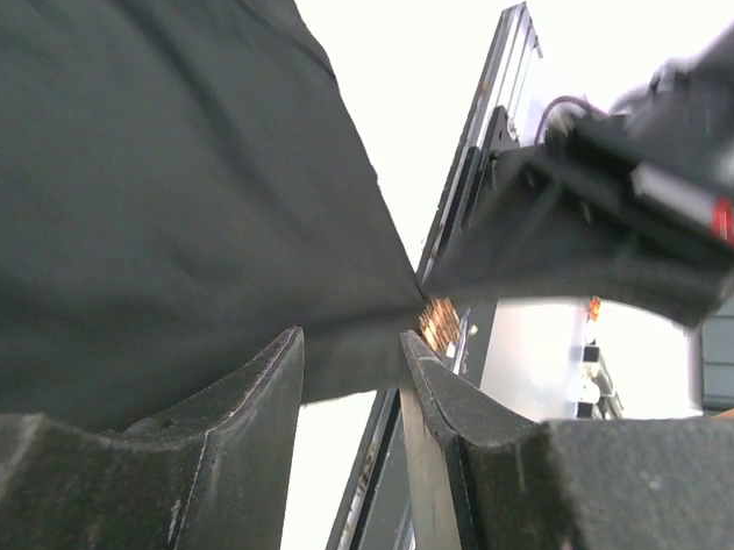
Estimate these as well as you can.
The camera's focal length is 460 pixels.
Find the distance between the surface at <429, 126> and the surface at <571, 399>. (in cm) 56.5cm
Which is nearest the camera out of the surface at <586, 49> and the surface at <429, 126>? the surface at <429, 126>
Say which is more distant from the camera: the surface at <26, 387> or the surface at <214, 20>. the surface at <214, 20>
